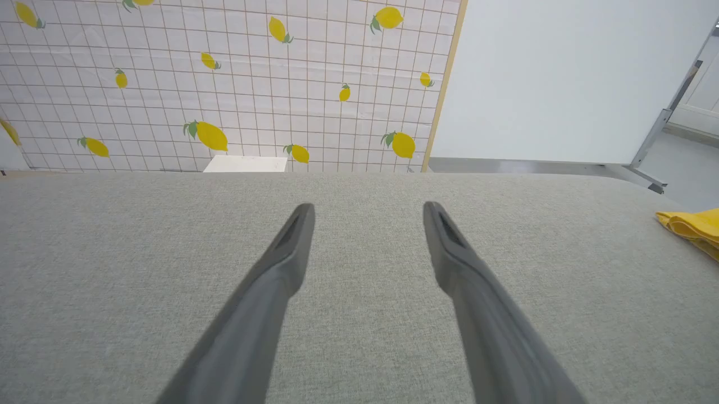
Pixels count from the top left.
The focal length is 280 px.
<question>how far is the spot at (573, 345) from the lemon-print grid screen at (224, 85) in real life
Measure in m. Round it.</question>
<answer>0.86 m.</answer>
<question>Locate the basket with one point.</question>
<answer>I'd need a view that shows the basket, and this one doesn't.</answer>
